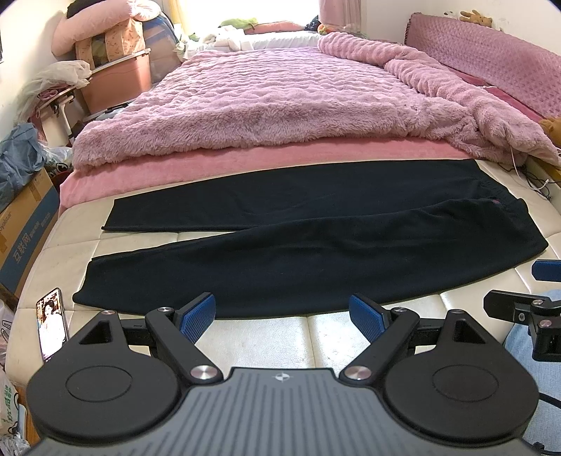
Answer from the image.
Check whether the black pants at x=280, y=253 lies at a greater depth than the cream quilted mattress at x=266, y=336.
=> Yes.
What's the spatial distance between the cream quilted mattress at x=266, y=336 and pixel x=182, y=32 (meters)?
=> 2.541 m.
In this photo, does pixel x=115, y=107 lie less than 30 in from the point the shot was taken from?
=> No.
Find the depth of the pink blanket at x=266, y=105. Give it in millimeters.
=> 563 mm.
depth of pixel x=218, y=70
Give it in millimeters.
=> 1224 mm.
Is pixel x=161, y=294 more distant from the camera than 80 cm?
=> No.
